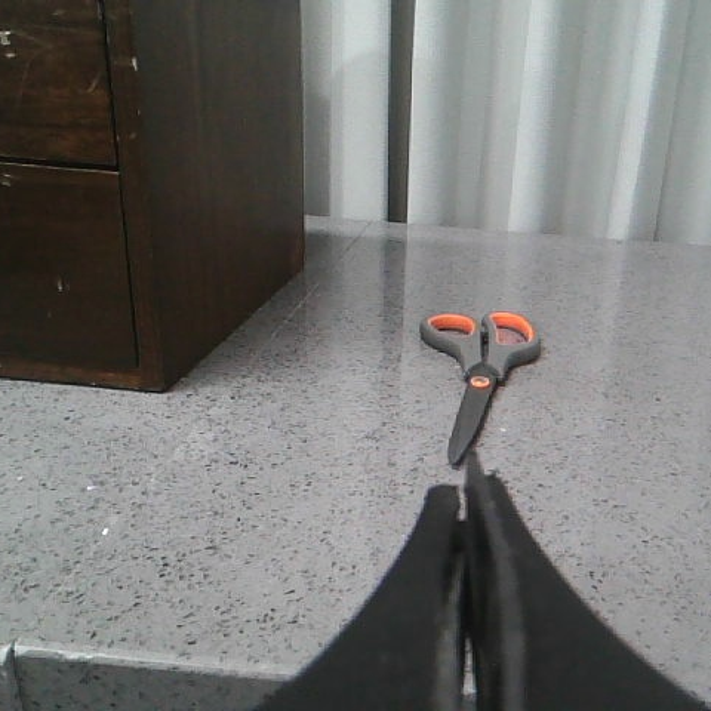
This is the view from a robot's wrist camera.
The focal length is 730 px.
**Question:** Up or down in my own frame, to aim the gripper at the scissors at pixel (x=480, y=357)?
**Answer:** down

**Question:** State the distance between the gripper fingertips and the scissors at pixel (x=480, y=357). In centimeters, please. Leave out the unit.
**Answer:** 31.7

